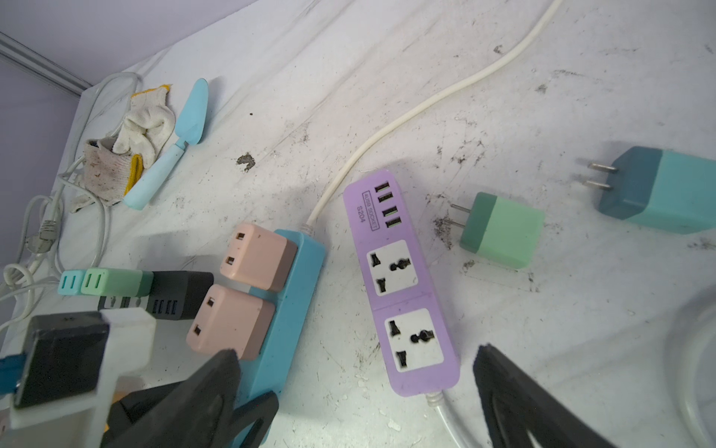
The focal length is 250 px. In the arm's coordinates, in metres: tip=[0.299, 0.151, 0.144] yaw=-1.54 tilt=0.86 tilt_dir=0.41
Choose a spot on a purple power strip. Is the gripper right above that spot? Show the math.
Purple power strip: at (403, 286)
Going straight down, the gripper lands at: (404, 333)
Offset right in the picture ~ 0.001 m
Offset up in the picture ~ 0.030 m
Picture right, in the arm's axes = (cos(yaw), sin(yaw)) = (cos(-1.54), sin(-1.54)) = (0.031, -1.000)
Picture up, in the arm's axes = (-sin(yaw), cos(yaw)) = (1.000, 0.031)
Move = offset right * picture right + offset up * picture up = 0.001 * (0.031, -1.000) + 0.030 * (1.000, 0.031) = (0.030, 0.000) m
New position = tip + move = (0.299, 0.151) + (0.030, 0.000) = (0.329, 0.151) m
Distance to move = sqrt(0.030**2 + 0.000**2) = 0.030 m
Lined up (within 0.02 m)? 0.030 >= 0.02, so no
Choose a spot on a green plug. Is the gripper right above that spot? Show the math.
Green plug: at (503, 232)
Going straight down, the gripper lands at: (404, 333)
Offset right in the picture ~ 0.073 m
Offset up in the picture ~ 0.063 m
Picture right, in the arm's axes = (cos(yaw), sin(yaw)) = (cos(-1.54), sin(-1.54)) = (0.031, -1.000)
Picture up, in the arm's axes = (-sin(yaw), cos(yaw)) = (1.000, 0.031)
Move = offset right * picture right + offset up * picture up = 0.073 * (0.031, -1.000) + 0.063 * (1.000, 0.031) = (0.065, -0.071) m
New position = tip + move = (0.299, 0.151) + (0.065, -0.071) = (0.364, 0.080) m
Distance to move = sqrt(0.065**2 + (-0.071)**2) = 0.096 m
Lined up (within 0.02 m)? 0.096 >= 0.02, so no
